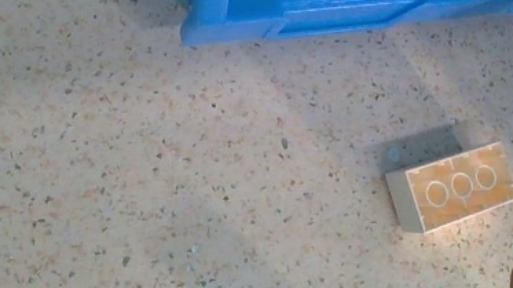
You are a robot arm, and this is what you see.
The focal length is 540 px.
1. With columns numbered from the right edge, is the column shift that would bring the cream studded plastic brick @ <438, 193> to the centre positive or negative?
a. negative
b. positive
b. positive
2. Which half, bottom or top, does the cream studded plastic brick @ <438, 193> occupy after the frame is given a three-quarter turn clockwise?
a. bottom
b. top
b. top
